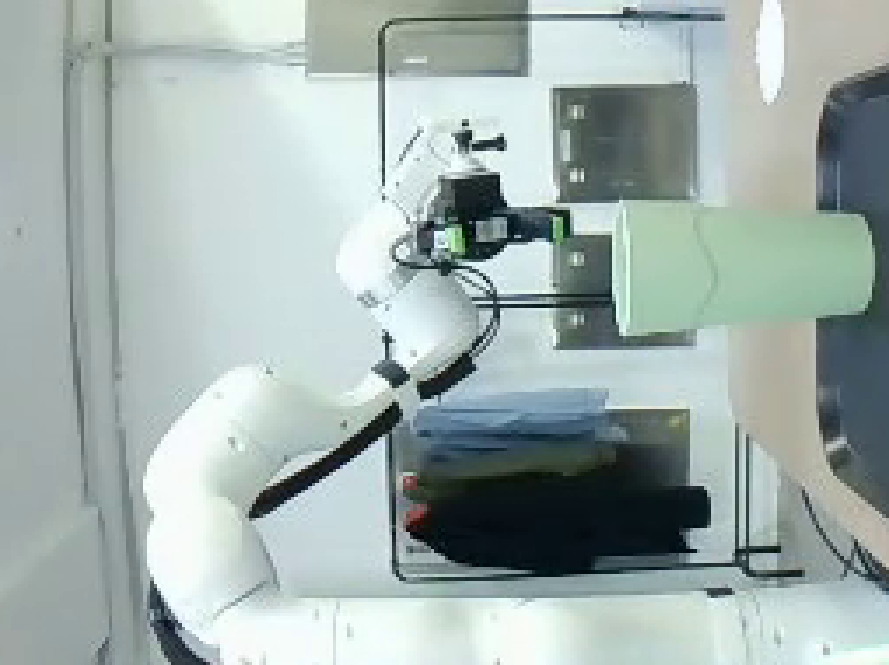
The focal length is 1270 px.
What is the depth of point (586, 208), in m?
4.439
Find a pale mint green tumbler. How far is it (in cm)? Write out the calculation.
Position in the image: (698, 267)
Edges: (743, 211), (743, 323)
Size in pixels = 323 − 211 = 112 px
Actual size ≈ 6.9 cm
Depth = focal length × actual size / size in pixels = 1270 × 6.9 / 112 = 78.2 cm
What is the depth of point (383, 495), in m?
4.442
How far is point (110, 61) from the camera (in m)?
4.166
